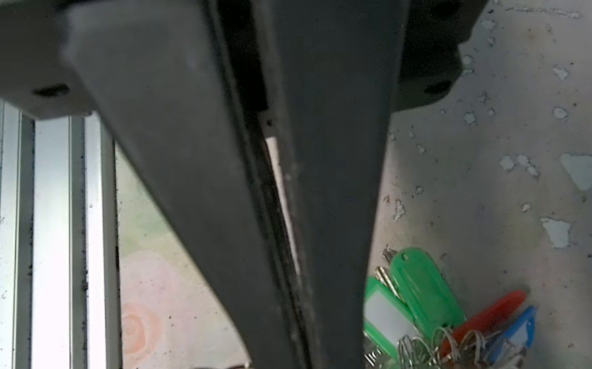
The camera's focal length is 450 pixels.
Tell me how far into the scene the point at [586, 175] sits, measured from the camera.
It's about 22.5 cm away.

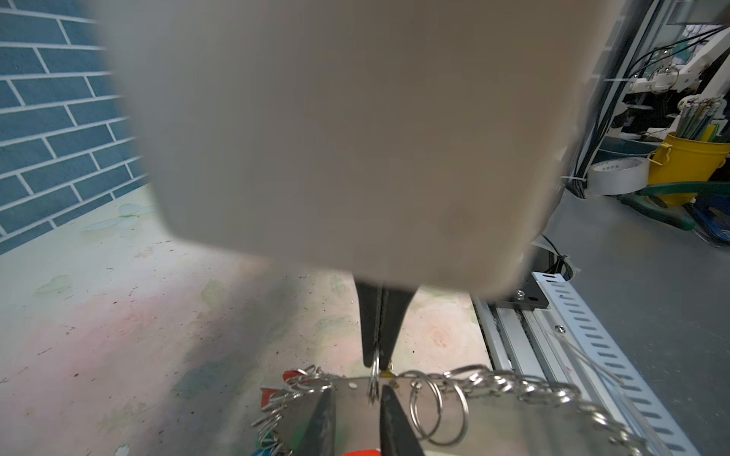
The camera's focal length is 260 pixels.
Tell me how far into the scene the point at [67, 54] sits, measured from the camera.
It's about 47.9 cm away.

